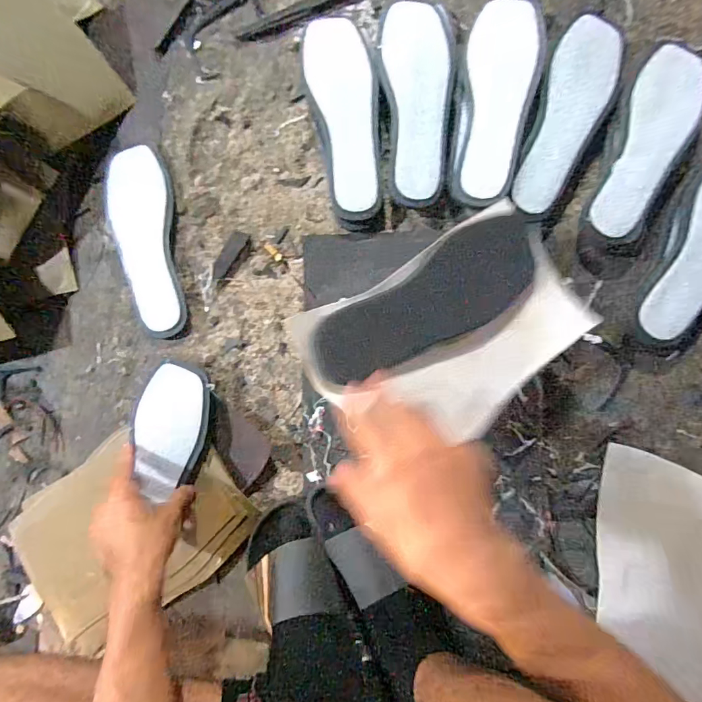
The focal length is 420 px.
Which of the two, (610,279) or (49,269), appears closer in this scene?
(610,279)

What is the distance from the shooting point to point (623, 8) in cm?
54.0

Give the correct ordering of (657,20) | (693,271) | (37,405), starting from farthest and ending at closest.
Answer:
(37,405) → (657,20) → (693,271)

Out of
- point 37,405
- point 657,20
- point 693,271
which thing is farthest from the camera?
point 37,405

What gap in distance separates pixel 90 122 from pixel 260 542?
0.599 m

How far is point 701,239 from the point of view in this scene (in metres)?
0.486

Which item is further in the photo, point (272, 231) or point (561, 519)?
point (272, 231)

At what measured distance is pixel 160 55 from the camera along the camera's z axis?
569 millimetres

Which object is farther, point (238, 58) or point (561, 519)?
point (238, 58)

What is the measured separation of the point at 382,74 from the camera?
52.1cm

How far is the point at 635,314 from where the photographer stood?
1.642 ft

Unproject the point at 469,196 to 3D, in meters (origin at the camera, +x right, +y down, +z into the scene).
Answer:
(0.140, -0.181, 0.506)

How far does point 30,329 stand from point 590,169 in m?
0.782

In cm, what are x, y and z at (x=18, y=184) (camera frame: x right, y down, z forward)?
(-43.6, -21.7, 56.0)

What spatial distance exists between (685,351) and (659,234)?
5.53 inches

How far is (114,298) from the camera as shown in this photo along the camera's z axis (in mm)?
577

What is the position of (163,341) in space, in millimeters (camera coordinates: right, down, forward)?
(-248, -12, 560)

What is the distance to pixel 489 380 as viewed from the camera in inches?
17.09

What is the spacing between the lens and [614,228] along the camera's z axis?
1.612 ft

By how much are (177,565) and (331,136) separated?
56.0 centimetres

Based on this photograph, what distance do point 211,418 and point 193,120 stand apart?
0.396 m

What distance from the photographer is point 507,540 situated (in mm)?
266

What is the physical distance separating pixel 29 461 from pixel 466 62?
0.796m
